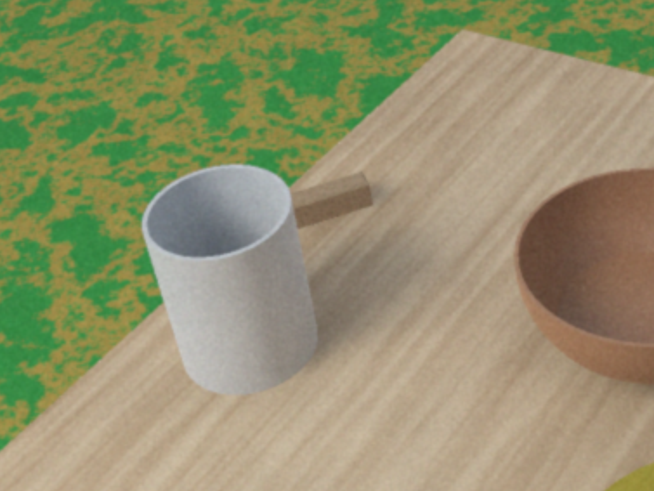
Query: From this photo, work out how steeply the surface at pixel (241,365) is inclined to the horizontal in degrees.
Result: 89°
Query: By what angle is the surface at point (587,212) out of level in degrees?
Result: 73°
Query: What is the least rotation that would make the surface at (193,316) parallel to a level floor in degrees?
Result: 89°
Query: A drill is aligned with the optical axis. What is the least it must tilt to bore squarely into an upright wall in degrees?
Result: 40°
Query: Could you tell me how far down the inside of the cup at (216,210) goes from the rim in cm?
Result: 6.1cm
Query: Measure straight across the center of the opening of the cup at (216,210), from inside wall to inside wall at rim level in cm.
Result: 5.1cm
